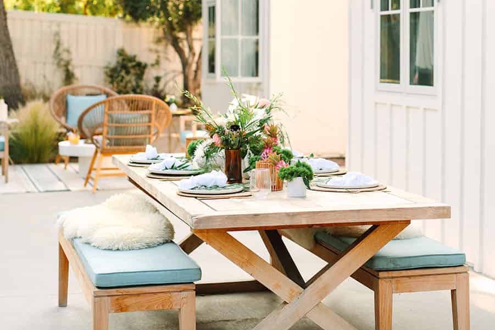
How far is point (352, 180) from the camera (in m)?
4.305
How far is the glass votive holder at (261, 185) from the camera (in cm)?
421.1
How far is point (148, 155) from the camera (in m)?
5.156
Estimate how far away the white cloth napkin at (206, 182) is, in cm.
414.1
